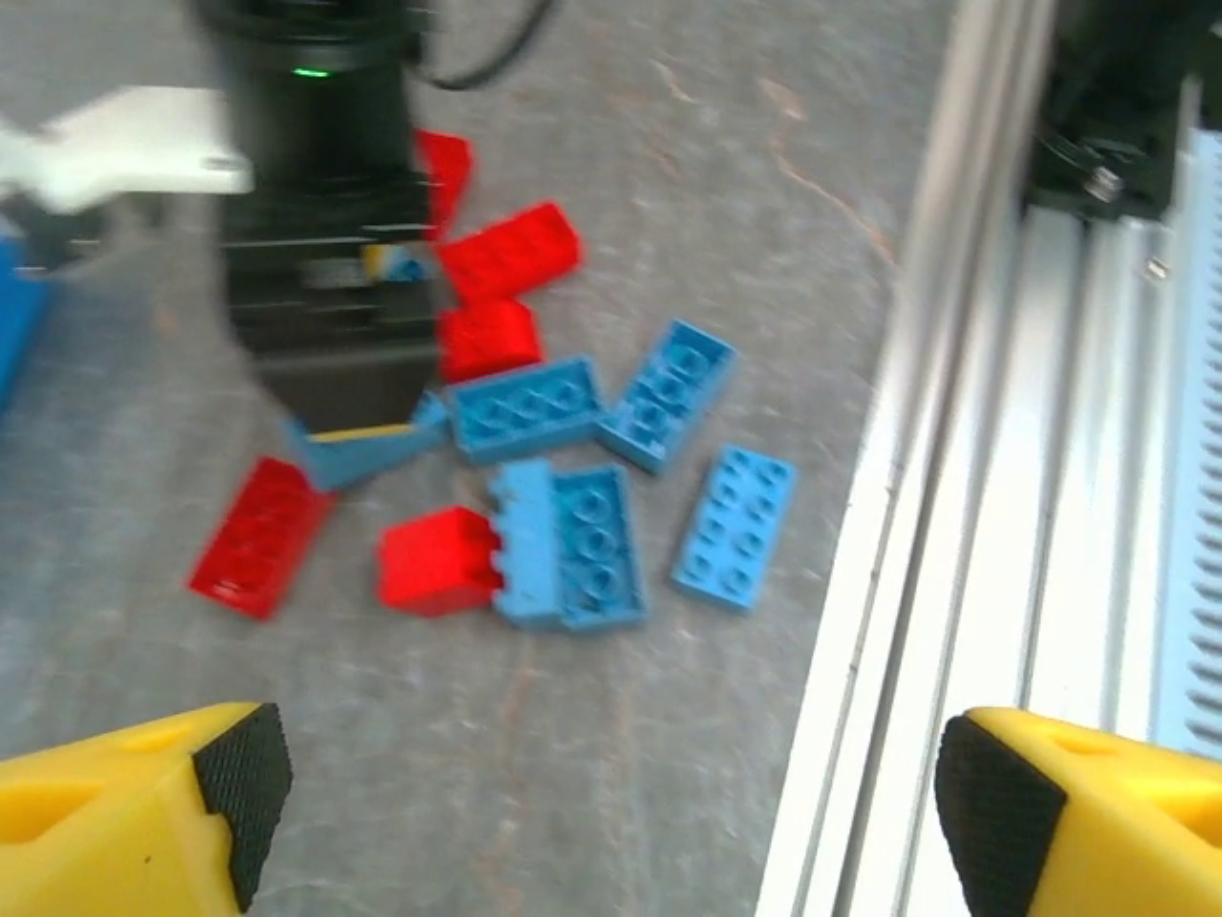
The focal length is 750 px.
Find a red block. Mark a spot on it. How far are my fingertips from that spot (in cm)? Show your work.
Where the fingertips would meet: pixel (611, 738), depth ≈ 9.4 cm
Red block: pixel (273, 520), depth ≈ 31.8 cm
Ahead = object depth − fingertip depth = 31.8 − 9.4 = 22.4 cm
Right of the fingertips ≈ -14.1 cm
Down from the fingertips ≈ -0.9 cm
Distance = √(ahead² + right² + down²) = √(22.4² + (-14.1)² + (-0.9)²) = 26.5 cm
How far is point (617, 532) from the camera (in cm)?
30.7
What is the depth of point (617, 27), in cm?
45.8
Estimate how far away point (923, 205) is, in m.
0.387
